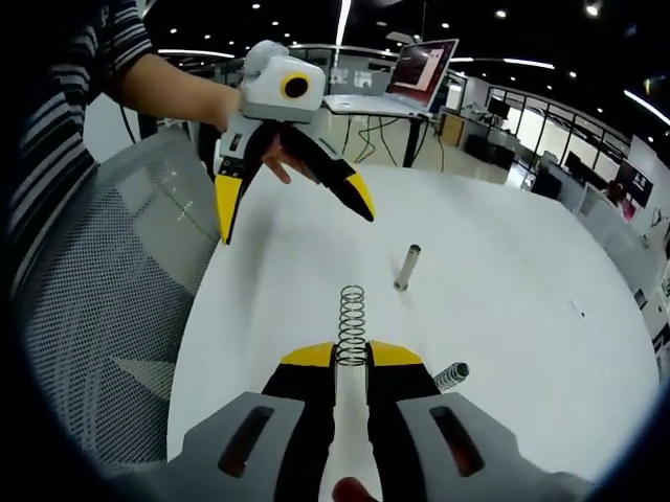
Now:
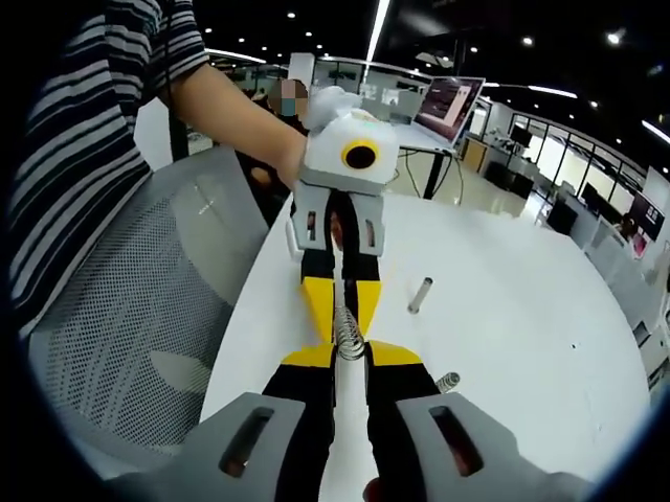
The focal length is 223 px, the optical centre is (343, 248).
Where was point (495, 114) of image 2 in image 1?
[471, 88]
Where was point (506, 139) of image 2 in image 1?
[483, 112]
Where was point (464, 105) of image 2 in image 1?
[437, 67]
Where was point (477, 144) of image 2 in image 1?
[455, 119]
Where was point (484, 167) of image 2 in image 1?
[463, 141]
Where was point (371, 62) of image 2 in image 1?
[340, 46]
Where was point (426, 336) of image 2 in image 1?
[418, 313]
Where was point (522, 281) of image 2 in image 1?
[518, 245]
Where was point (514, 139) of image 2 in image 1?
[492, 112]
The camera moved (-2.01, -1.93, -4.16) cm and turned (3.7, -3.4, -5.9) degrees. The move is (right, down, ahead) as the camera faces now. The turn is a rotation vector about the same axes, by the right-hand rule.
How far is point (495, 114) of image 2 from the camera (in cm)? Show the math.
In image 1: (471, 88)
Lens distortion: too large to triangulate
Depth ≈ 383.8 cm
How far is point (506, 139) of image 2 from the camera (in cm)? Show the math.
In image 1: (483, 112)
Lens distortion: too large to triangulate
Depth ≈ 353.5 cm
